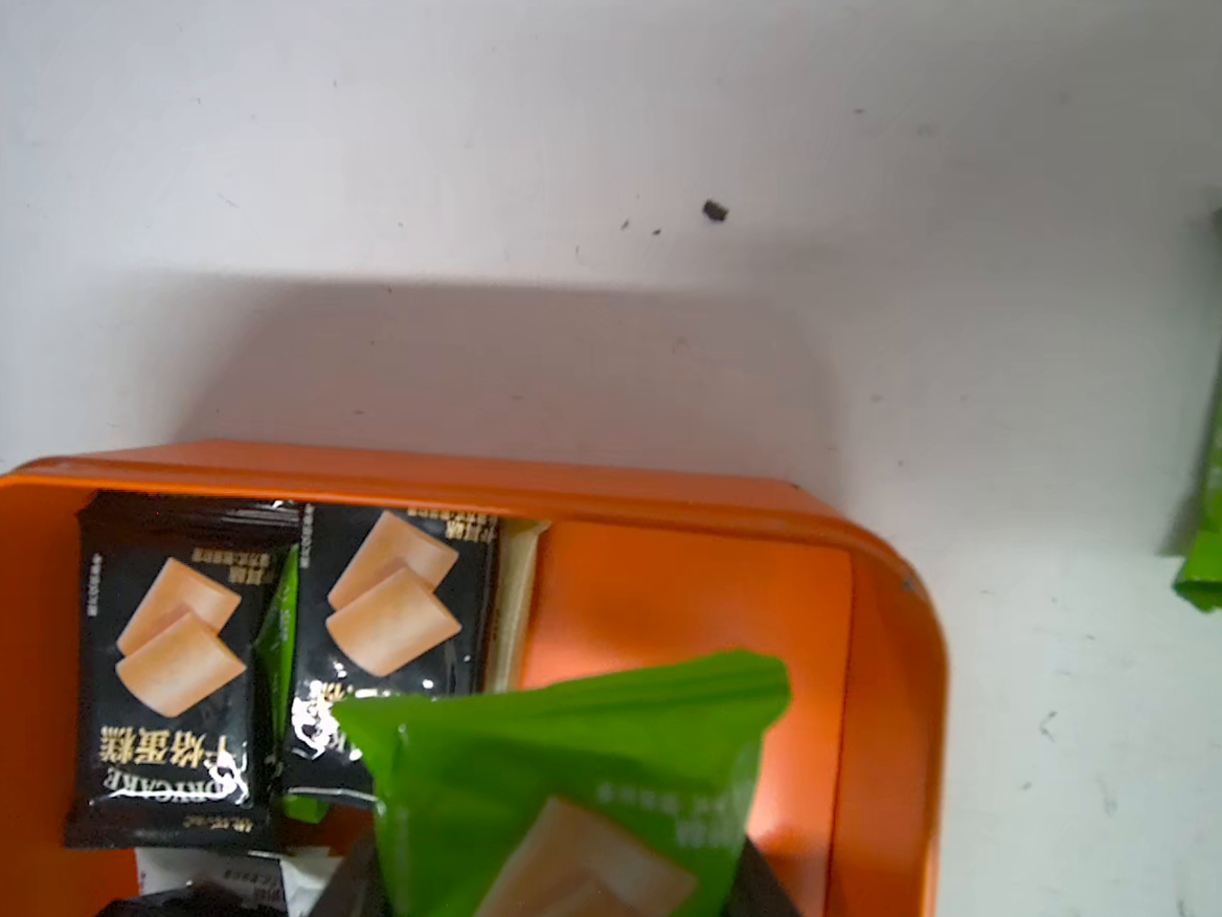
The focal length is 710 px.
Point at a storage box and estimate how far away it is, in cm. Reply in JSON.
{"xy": [684, 564], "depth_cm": 17.0}
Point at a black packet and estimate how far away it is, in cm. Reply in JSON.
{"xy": [168, 774], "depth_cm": 15.8}
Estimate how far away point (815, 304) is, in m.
0.16
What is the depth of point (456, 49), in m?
0.17
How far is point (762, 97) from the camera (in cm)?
16.1
